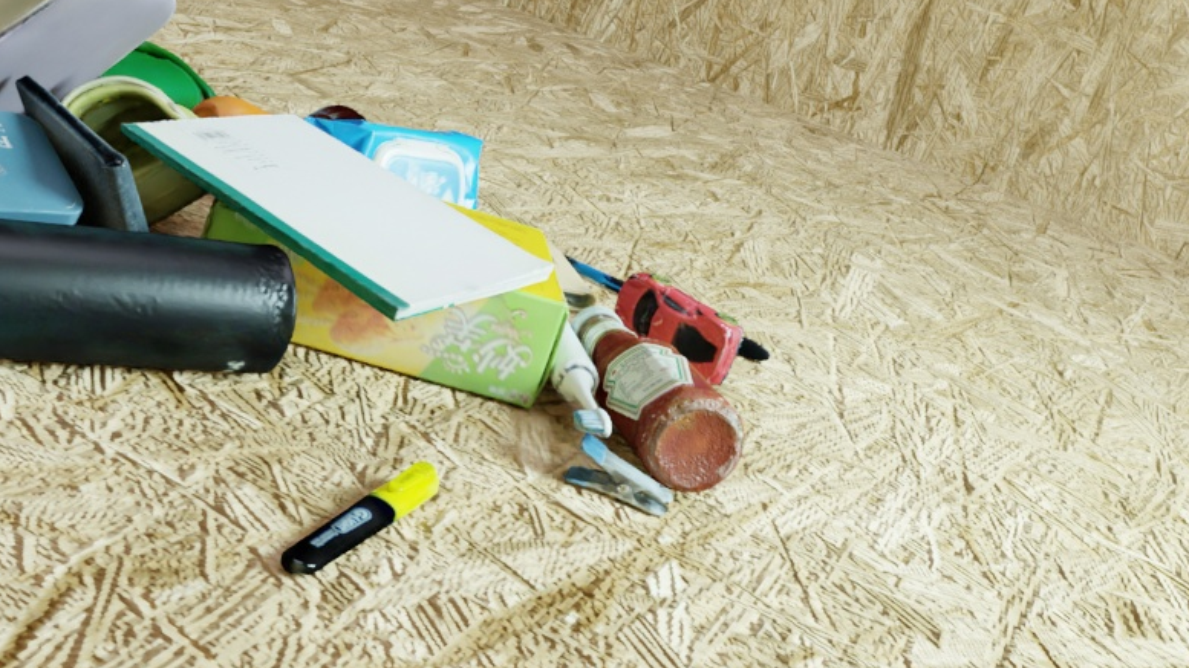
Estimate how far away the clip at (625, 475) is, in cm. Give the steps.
Edges: (571, 466), (665, 513)
Physical size parallel to the image plane ≈ 5.5 cm
Size in the image = √((665 - 571)² + (513 - 466)²) = 105 px
Focal length ≈ 1400 px
Distance from the camera = focal length · physical size / size in the image = 1400 · 5.5 / 105 = 73.3 cm
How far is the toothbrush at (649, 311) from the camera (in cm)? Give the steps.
Edges: (566, 259), (768, 359)
Physical size parallel to the image plane ≈ 17.3 cm
Size in the image = √((768 - 566)² + (359 - 259)²) = 225 px
Distance from the camera = focal length · physical size / size in the image = 1400 · 17.3 / 225 = 107.6 cm
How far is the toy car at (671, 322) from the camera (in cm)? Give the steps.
Edges: (621, 285), (734, 361)
Physical size parallel to the image plane ≈ 9.4 cm
Size in the image = √((734 - 621)² + (361 - 285)²) = 136 px
Distance from the camera = focal length · physical size / size in the image = 1400 · 9.4 / 136 = 96.8 cm
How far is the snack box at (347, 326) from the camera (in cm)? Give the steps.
Edges: (205, 227), (564, 324)
Physical size parallel to the image plane ≈ 22.6 cm
Size in the image = √((564 - 205)² + (324 - 227)²) = 372 px
Distance from the camera = focal length · physical size / size in the image = 1400 · 22.6 / 372 = 85.1 cm
